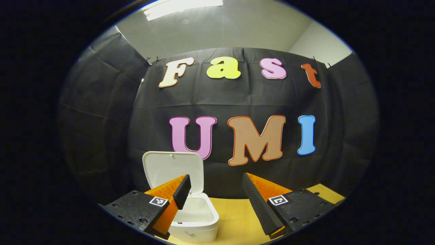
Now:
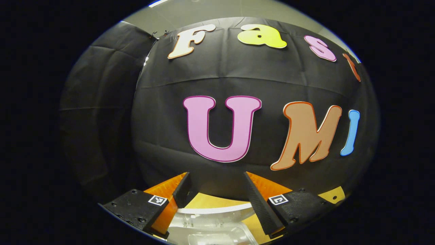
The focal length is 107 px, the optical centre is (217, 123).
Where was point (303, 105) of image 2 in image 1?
[243, 119]
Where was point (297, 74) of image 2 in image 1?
[244, 97]
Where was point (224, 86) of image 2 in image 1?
[195, 110]
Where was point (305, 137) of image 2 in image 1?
[250, 140]
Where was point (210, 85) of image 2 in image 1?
[186, 109]
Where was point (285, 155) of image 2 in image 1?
[236, 154]
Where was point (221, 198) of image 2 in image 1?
hidden
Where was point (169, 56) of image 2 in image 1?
[159, 85]
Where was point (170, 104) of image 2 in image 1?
[160, 122]
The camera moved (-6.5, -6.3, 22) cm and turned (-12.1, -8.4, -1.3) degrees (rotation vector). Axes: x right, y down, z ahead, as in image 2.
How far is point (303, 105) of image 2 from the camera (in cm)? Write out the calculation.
Same point in image 1: (243, 119)
Lens distortion: too large to triangulate
Depth ≈ 25.8 cm
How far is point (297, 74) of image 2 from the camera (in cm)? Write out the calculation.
Same point in image 1: (244, 97)
Lens distortion: too large to triangulate
Depth ≈ 28.3 cm
